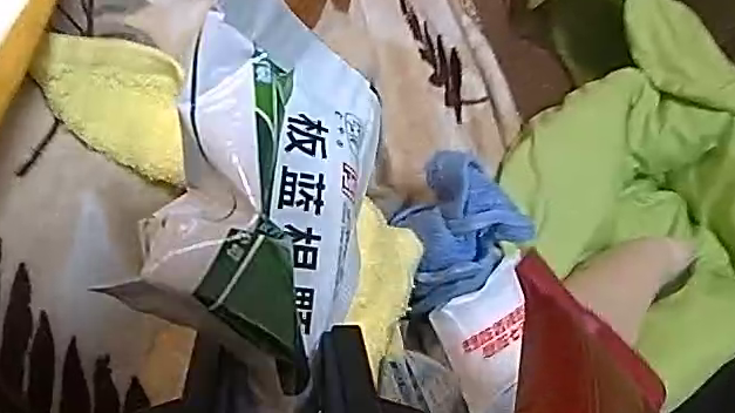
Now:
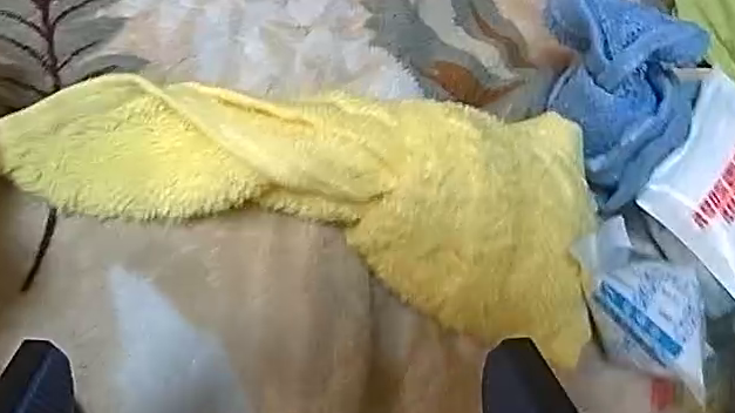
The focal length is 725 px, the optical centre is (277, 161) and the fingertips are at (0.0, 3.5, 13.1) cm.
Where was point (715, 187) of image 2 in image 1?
[486, 330]
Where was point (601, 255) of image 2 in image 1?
[400, 339]
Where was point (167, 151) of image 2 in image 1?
[159, 124]
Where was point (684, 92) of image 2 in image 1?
[494, 258]
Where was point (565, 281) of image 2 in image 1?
[382, 343]
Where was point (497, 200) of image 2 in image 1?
[368, 270]
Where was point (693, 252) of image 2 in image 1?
[453, 367]
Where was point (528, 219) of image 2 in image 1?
[378, 293]
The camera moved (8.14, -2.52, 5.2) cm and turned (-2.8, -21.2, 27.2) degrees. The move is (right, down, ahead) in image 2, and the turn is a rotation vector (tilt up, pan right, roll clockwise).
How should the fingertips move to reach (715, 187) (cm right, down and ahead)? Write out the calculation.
Same point in image 1: (486, 330)
Lens distortion: too large to triangulate
Estimated depth ~ 22.7 cm
Right of the camera ~ 15.8 cm
Down from the camera ~ 0.9 cm
Offset = (right, down, depth) - fingertips = (15.8, 0.9, 22.7) - (0.0, 3.5, 13.1) = (15.8, -2.6, 9.6) cm
Between the fingers? no
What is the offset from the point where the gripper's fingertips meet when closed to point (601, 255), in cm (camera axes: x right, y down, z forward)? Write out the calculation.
Same point in image 1: (400, 339)
Lens distortion: too large to triangulate
Estimated depth ~ 21.2 cm
Right of the camera ~ 10.3 cm
Down from the camera ~ 3.0 cm
Offset = (right, down, depth) - fingertips = (10.3, 3.0, 21.2) - (0.0, 3.5, 13.1) = (10.3, -0.5, 8.1) cm
Between the fingers? no
